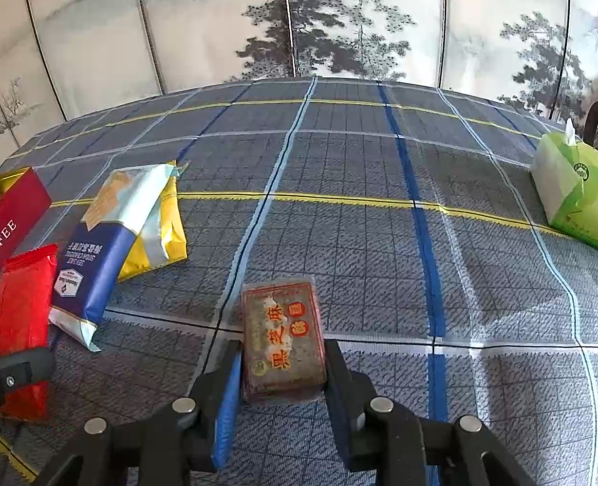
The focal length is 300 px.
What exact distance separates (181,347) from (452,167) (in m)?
0.252

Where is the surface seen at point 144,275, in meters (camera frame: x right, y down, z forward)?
(-0.093, 0.019, 0.164)

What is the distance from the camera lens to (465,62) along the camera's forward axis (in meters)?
0.762

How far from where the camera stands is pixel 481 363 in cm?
11.4

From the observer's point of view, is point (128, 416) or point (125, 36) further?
point (125, 36)

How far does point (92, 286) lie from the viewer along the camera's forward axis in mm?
132

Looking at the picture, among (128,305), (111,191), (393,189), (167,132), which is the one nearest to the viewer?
(128,305)

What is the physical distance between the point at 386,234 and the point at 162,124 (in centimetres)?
33.3

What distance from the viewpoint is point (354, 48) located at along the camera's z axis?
77.8 cm

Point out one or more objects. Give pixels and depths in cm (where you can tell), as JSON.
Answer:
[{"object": "small box", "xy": [284, 337], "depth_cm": 10.8}, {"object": "cracker pack", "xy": [106, 254], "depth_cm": 14.2}, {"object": "red packet", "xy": [24, 317]}]

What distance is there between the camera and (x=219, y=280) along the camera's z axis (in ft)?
0.523

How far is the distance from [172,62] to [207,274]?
1.024 m

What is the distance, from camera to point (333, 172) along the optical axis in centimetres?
23.0

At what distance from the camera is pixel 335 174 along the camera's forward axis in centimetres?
22.8

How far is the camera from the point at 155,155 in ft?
0.934

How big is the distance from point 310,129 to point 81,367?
28.4 centimetres

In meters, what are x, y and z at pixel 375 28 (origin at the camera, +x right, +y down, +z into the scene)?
(0.242, -0.665, 0.725)

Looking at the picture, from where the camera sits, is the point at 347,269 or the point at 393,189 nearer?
the point at 347,269
